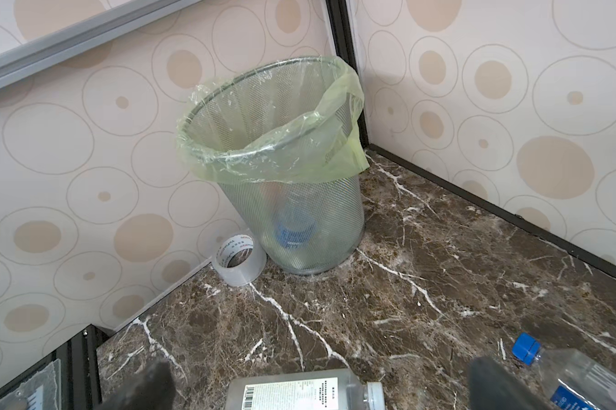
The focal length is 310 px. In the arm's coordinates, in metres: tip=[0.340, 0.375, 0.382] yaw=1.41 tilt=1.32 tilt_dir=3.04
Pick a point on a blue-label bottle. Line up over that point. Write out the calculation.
Blue-label bottle: pixel (612, 407)
Going straight down, the gripper lands: below the image
Error right in the image ≈ 0.230 m
Error up in the image ≈ 0.059 m
Image right, in the arm's axes = (cos(yaw), sin(yaw)) = (cos(1.41), sin(1.41)) = (0.160, 0.987)
Image up, in the arm's axes = (-sin(yaw), cos(yaw)) = (-0.987, 0.160)
Move = error right × image right + error up × image up = 0.230 × (0.160, 0.987) + 0.059 × (-0.987, 0.160) = (-0.021, 0.236) m
New position = tip + move = (0.340, 0.375) + (-0.021, 0.236) = (0.319, 0.611) m
Distance to move = √((-0.021)² + 0.236²) = 0.237 m
Lined up before moving (within 0.02 m)? 0.237 ≥ 0.02, so no
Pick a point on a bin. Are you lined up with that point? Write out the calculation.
Bin: pixel (272, 152)
Going straight down, the gripper lands: below the image
Error right in the image ≈ -0.073 m
Error up in the image ≈ 0.266 m
Image right, in the arm's axes = (cos(yaw), sin(yaw)) = (cos(1.41), sin(1.41)) = (0.160, 0.987)
Image up, in the arm's axes = (-sin(yaw), cos(yaw)) = (-0.987, 0.160)
Move = error right × image right + error up × image up = -0.073 × (0.160, 0.987) + 0.266 × (-0.987, 0.160) = (-0.274, -0.029) m
New position = tip + move = (0.340, 0.375) + (-0.274, -0.029) = (0.066, 0.346) m
Distance to move = √((-0.274)² + (-0.029)²) = 0.276 m
Lined up (within 0.02 m)? 0.276 ≥ 0.02, so no
